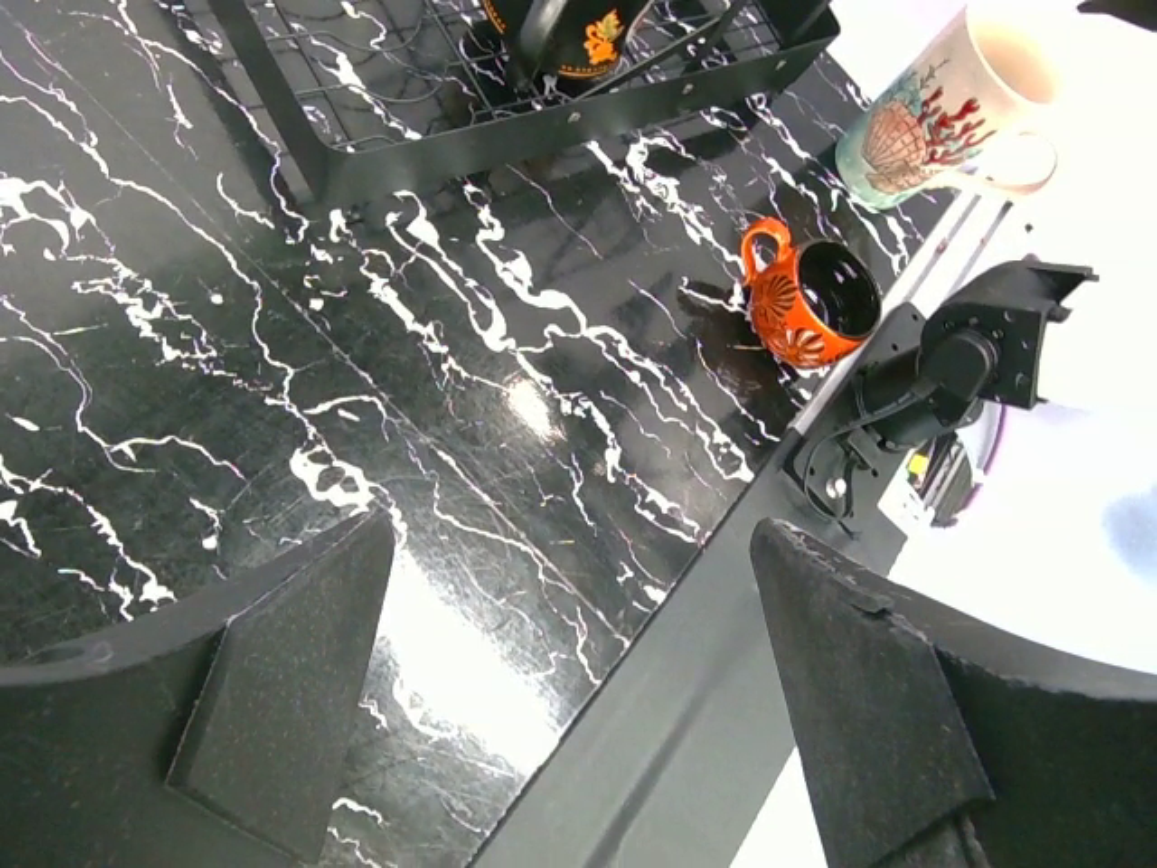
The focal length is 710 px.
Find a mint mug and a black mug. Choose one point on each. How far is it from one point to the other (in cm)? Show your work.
Mint mug: at (978, 89), depth ≈ 46.4 cm
Black mug: at (564, 53), depth ≈ 43.5 cm
Gap in the image plane ≈ 27.5 cm
Depth gap = 46.4 - 43.5 = 2.9 cm
Distance = sqrt(gap in the image plane^2 + depth gap^2) = sqrt(27.5^2 + 2.9^2) = 27.7 cm
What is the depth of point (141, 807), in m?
0.067
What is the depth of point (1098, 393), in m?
0.369
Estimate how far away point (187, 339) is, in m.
0.353
